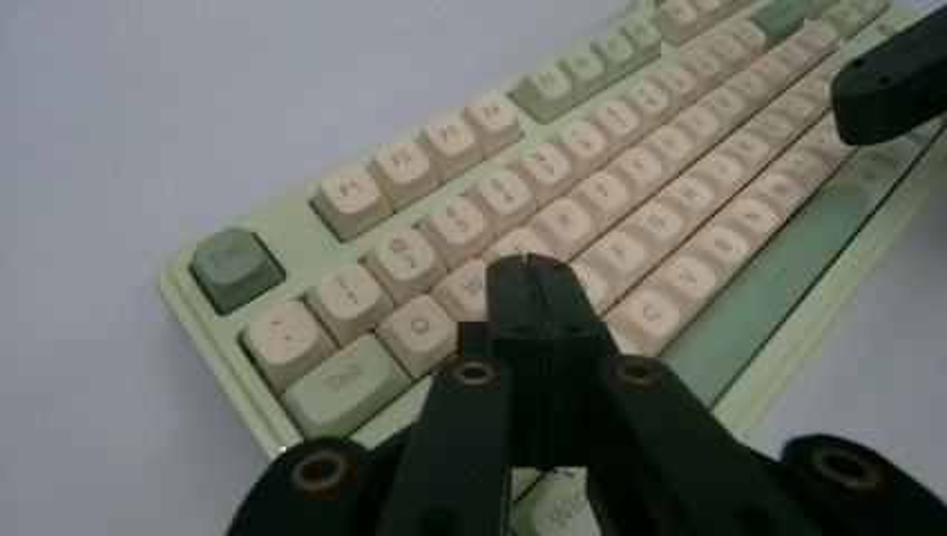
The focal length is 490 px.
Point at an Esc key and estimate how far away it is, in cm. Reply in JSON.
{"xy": [233, 266], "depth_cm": 12.6}
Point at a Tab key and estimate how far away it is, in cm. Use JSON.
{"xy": [340, 380], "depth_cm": 11.8}
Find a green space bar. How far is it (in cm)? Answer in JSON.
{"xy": [769, 278], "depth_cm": 14.7}
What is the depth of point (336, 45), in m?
0.244
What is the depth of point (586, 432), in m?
0.074
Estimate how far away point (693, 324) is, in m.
0.141
